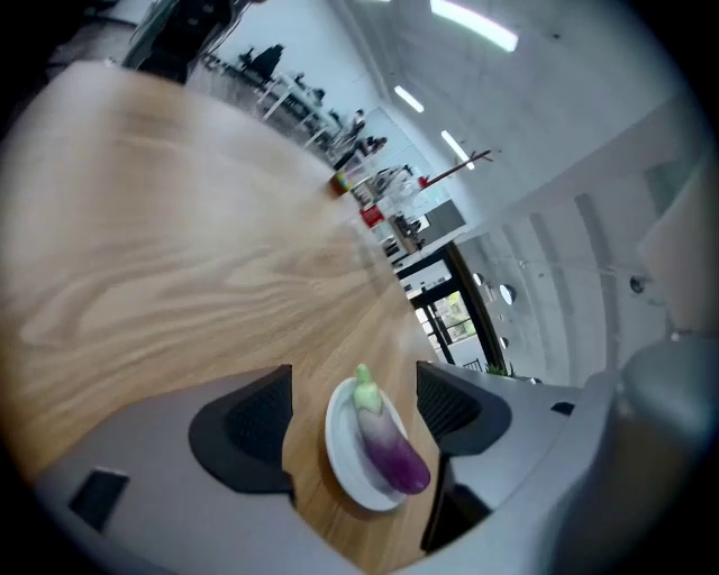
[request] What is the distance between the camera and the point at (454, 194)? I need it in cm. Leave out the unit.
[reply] 425.9
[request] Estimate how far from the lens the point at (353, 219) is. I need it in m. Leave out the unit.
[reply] 0.499
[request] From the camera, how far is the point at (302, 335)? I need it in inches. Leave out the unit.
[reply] 6.5
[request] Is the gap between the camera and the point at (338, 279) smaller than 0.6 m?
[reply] yes
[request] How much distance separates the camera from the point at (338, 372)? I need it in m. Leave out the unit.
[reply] 0.181
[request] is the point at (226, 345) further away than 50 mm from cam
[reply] yes
